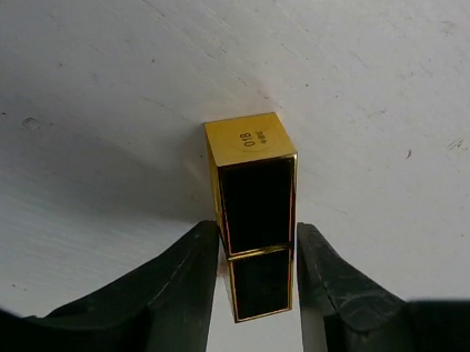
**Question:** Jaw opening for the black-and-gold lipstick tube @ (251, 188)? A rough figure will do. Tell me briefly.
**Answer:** 1 inch wide.

